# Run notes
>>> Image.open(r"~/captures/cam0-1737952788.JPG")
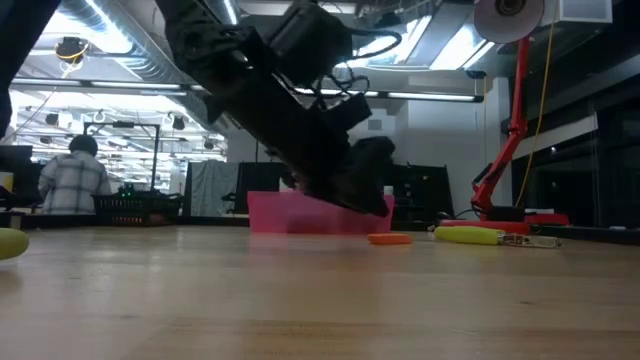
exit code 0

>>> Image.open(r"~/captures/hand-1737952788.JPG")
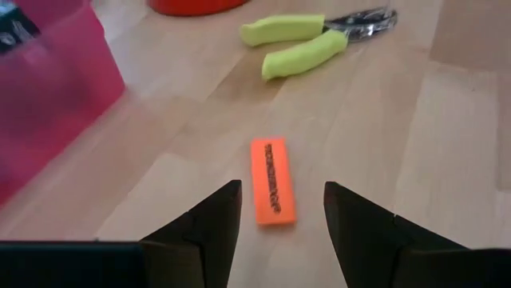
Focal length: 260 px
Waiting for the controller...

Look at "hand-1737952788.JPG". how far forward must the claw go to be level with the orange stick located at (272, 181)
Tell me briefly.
Something like 0.032 meters.

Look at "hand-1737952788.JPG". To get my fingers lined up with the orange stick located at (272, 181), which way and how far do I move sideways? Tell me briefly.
Approximately 0.002 meters to the left.

